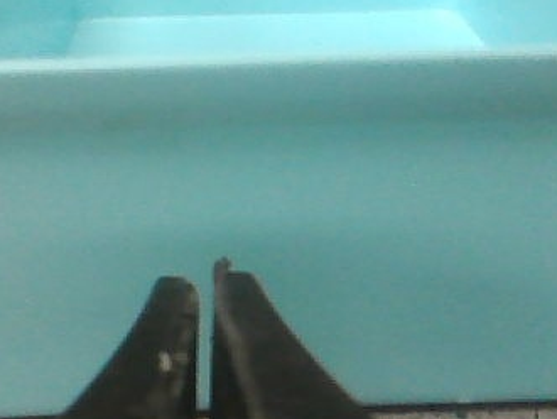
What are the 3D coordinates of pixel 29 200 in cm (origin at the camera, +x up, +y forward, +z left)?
(0.2, 17.5, 5.3)

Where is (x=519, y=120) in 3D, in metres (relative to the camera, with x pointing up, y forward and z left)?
(0.018, 0.176, -0.049)

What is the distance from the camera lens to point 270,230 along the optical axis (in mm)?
186

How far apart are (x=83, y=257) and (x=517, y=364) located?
11.1 cm

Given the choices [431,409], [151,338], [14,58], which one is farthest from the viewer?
[14,58]

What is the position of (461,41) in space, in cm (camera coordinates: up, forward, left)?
(8.8, 43.9, -9.5)

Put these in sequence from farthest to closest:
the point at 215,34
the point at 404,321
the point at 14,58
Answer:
the point at 215,34 → the point at 14,58 → the point at 404,321

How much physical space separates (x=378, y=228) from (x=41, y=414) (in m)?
0.099

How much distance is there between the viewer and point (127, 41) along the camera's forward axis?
42.6 cm

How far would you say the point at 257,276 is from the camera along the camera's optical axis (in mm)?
194

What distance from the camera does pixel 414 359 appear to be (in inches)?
8.41

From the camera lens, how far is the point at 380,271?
19.6cm

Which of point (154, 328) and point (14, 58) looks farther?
point (14, 58)

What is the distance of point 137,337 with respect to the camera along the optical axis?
0.092m

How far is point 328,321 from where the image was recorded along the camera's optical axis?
204 millimetres

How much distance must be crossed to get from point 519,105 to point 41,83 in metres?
0.096

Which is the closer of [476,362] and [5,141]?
[5,141]

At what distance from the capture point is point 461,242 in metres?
0.193

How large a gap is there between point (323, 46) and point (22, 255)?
275mm

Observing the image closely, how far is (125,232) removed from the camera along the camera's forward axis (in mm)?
183

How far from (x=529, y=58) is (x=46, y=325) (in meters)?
0.122

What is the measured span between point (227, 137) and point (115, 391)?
0.315ft
